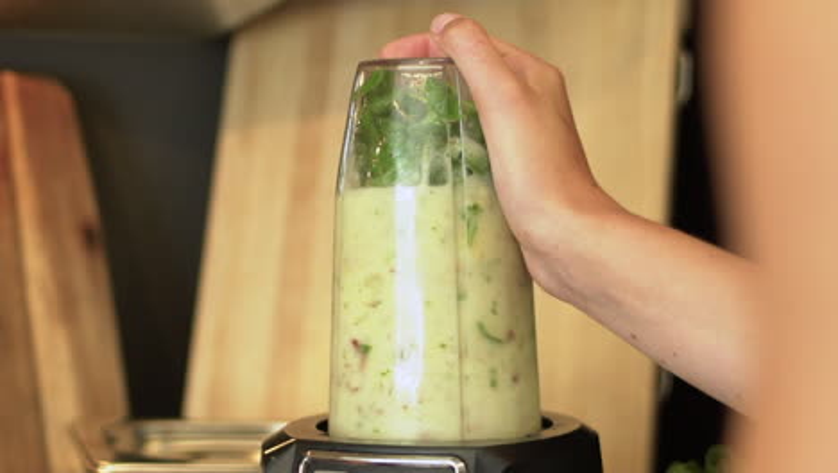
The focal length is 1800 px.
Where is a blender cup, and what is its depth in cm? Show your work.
Pixel: (427, 271)
Opposite edges: (401, 60), (444, 439)
Size in pixels = √((444 - 401)² + (439 - 60)²) = 381 px
Physical size ≈ 18.5 cm
Depth = focal length · physical size / size in pixels = 1800 · 18.5 / 381 = 87.4 cm
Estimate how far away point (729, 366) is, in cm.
77.2
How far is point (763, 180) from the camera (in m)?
0.545
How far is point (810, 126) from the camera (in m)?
0.530
